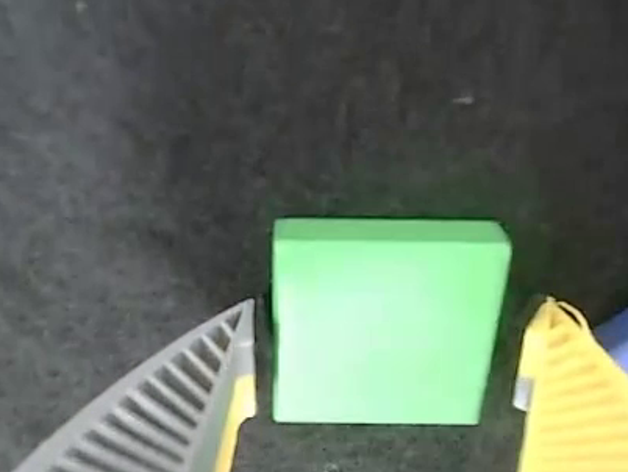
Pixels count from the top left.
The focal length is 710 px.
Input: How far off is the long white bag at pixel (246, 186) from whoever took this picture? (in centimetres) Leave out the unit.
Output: long white bag not found
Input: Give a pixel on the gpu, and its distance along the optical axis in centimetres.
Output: not visible
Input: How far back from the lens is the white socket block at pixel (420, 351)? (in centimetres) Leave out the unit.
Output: can't see any white socket block
